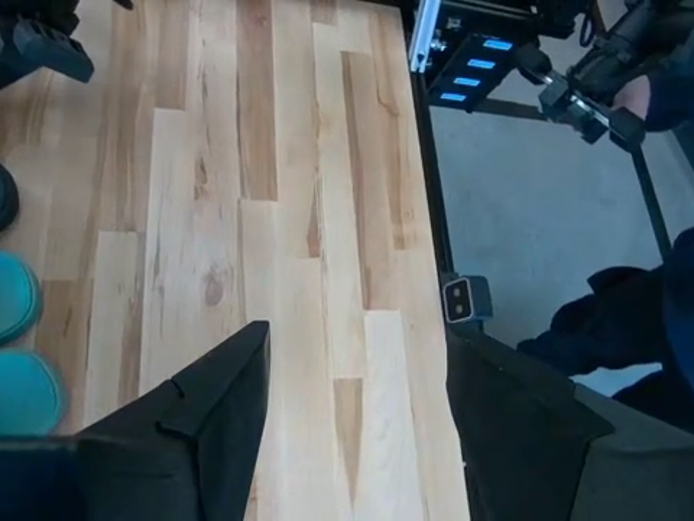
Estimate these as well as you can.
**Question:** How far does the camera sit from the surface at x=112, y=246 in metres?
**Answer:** 0.438 meters.

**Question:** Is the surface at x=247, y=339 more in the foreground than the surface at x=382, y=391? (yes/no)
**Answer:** Yes.

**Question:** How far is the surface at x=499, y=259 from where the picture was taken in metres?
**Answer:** 1.605 meters.

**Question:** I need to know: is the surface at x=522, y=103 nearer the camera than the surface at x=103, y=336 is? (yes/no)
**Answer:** No.

